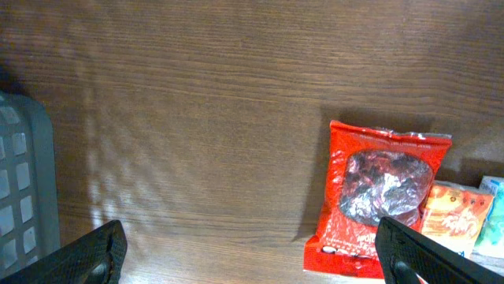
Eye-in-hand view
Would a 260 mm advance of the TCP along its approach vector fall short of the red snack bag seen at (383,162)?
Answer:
No.
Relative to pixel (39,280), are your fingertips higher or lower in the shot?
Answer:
Higher.
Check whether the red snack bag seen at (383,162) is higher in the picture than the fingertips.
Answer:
Yes.
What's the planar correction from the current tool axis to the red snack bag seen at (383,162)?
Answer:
125 mm right, 52 mm down.
